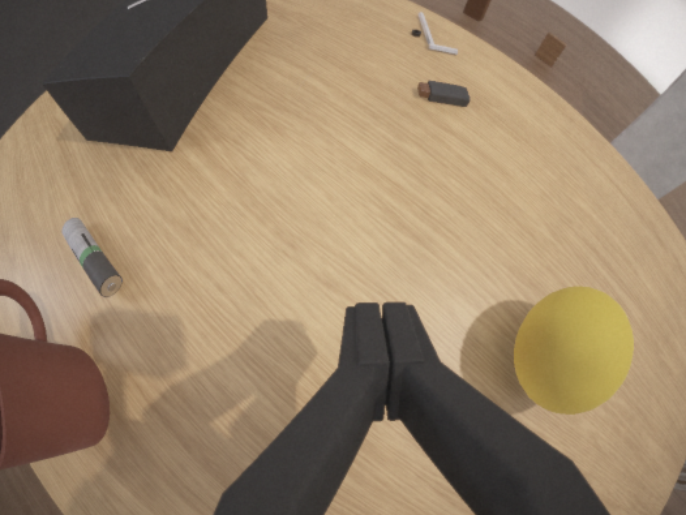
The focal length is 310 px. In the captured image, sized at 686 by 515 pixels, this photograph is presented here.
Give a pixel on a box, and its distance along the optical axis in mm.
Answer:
(161, 54), 139 mm

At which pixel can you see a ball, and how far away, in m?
(573, 350), 0.108 m

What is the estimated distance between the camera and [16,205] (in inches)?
6.74

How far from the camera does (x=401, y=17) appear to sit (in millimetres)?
271

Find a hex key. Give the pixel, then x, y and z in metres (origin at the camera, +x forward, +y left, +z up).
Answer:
[429,41], at (0.249, -0.087, 0.218)

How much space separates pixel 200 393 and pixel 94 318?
0.295 ft

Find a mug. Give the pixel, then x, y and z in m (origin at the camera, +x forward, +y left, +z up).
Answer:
(47, 377), at (0.095, 0.147, -0.061)

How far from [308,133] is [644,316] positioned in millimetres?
331

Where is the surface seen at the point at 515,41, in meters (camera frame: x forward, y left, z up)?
(1.586, -1.242, 1.550)

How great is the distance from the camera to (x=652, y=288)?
0.620 ft

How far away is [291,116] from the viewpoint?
0.21 meters

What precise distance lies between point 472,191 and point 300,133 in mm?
128

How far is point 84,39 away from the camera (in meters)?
0.14

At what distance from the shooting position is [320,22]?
25.6 centimetres

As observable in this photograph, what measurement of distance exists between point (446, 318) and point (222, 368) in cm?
13.1

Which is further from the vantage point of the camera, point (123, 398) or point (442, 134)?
point (442, 134)

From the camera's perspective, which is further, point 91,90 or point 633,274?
point 633,274

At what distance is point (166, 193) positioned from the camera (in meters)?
0.18

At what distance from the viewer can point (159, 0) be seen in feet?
0.50

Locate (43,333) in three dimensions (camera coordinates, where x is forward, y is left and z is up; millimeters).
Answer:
(127, 191, -50)

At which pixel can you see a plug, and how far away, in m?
(444,93), 0.216 m

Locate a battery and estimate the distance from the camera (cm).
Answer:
[91,258], 14.8 cm
